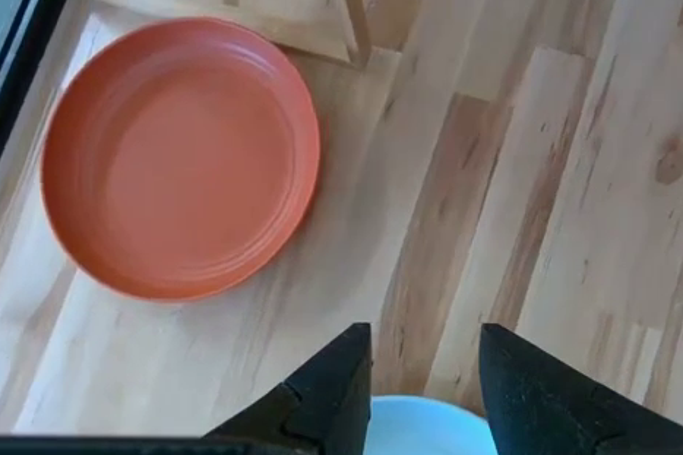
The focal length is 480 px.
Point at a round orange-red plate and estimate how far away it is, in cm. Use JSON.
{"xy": [182, 151], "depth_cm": 34.2}
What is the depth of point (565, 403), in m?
0.068
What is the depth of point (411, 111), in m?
0.338
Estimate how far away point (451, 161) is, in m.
0.330
